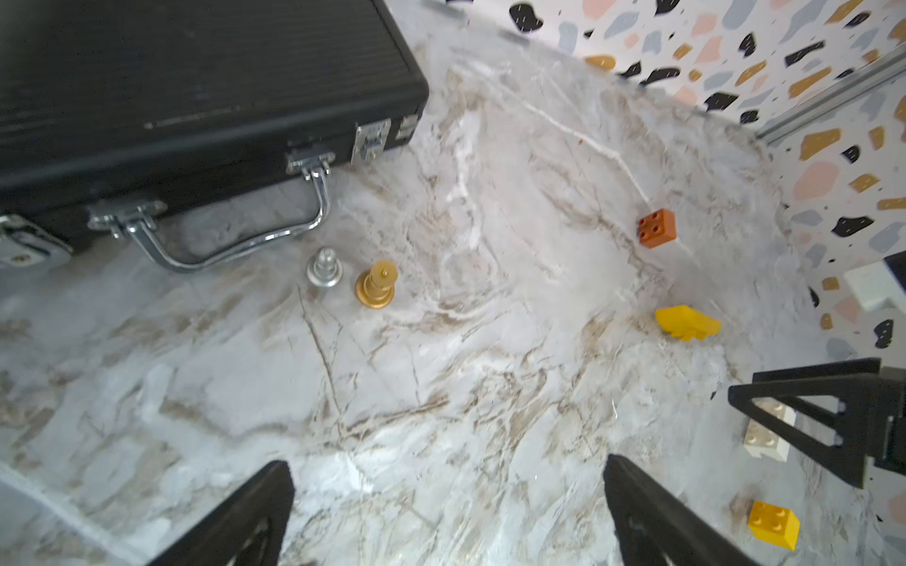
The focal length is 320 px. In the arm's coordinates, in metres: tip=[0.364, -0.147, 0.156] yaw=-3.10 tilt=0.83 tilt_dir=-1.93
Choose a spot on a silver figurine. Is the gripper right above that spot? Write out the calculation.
Silver figurine: pixel (325, 269)
Going straight down, the gripper lands at: (365, 425)
Error right in the image ≈ -0.037 m
Error up in the image ≈ 0.099 m
Image right, in the arm's axes = (cos(yaw), sin(yaw)) = (cos(-3.10), sin(-3.10)) = (-0.999, -0.042)
Image up, in the arm's axes = (-sin(yaw), cos(yaw)) = (0.042, -0.999)
Move = error right × image right + error up × image up = -0.037 × (-0.999, -0.042) + 0.099 × (0.042, -0.999) = (0.041, -0.097) m
Target = tip + move = (0.364, -0.147) + (0.041, -0.097) = (0.405, -0.244) m
Length of the move = √(0.041² + (-0.097)²) = 0.105 m
Lined up (within 0.02 m)? 0.105 ≥ 0.02, so no
